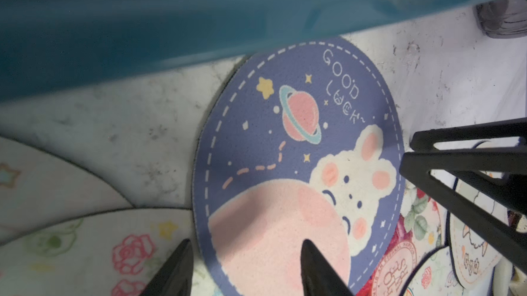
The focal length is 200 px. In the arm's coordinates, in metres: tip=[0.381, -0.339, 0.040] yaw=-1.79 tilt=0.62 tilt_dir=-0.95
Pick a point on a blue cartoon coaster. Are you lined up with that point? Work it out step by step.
Blue cartoon coaster: pixel (297, 175)
Going straight down, the gripper lands at: (237, 233)
Error right in the picture ≈ 0.040 m
Error up in the picture ≈ 0.027 m
Picture right, in the arm's axes = (cos(yaw), sin(yaw)) = (cos(-1.79), sin(-1.79)) = (-0.217, -0.976)
Picture up, in the arm's axes = (-sin(yaw), cos(yaw)) = (0.976, -0.217)
Move = error right × picture right + error up × picture up = 0.040 × (-0.217, -0.976) + 0.027 × (0.976, -0.217) = (0.018, -0.045) m
New position = tip + move = (0.381, -0.339) + (0.018, -0.045) = (0.399, -0.384) m
Length of the move = √(0.018² + (-0.045)²) = 0.048 m
Lined up (within 0.02 m)? 0.048 ≥ 0.02, so no
